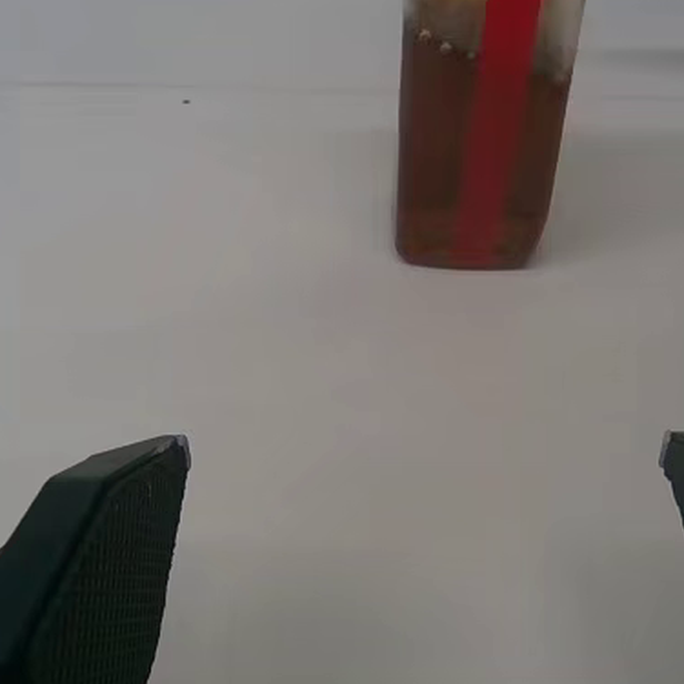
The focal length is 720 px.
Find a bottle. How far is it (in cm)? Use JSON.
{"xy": [492, 22], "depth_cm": 16.5}
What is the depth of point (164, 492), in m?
0.091
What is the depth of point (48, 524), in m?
0.069
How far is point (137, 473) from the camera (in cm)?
8.1
